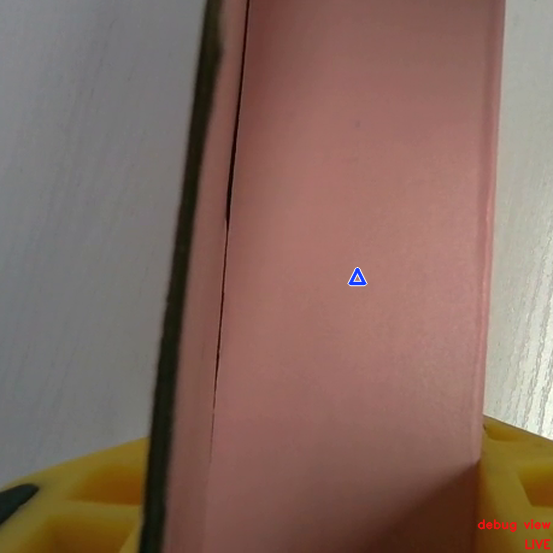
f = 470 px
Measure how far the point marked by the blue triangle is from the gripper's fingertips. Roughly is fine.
around 4 cm
